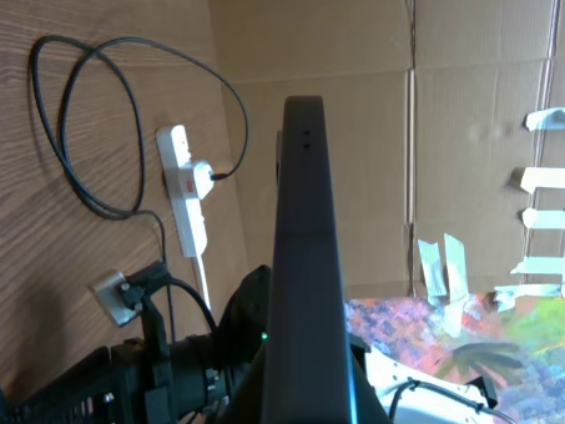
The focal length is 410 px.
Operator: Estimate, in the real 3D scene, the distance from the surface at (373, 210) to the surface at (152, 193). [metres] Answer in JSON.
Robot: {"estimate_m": 0.614}
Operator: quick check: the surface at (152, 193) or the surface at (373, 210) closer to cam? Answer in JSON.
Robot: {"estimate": "surface at (152, 193)"}
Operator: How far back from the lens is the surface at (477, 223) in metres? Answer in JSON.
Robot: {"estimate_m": 1.008}
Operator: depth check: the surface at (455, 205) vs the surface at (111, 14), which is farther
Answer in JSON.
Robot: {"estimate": "surface at (455, 205)"}
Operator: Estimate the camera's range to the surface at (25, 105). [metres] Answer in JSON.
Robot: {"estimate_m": 0.347}
